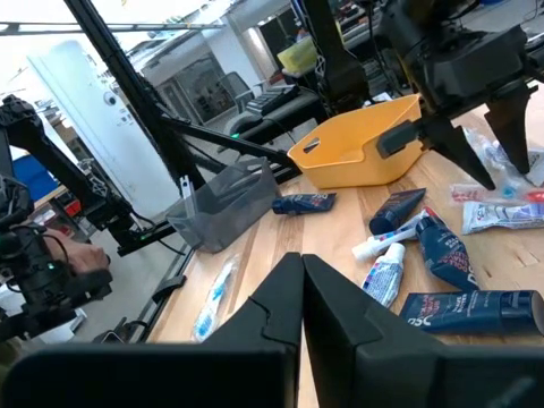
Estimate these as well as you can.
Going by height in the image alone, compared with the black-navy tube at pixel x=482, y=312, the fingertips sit higher.
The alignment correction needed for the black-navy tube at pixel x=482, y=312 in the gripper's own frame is 136 mm to the right and 100 mm down.
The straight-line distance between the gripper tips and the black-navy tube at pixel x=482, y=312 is 203 mm.
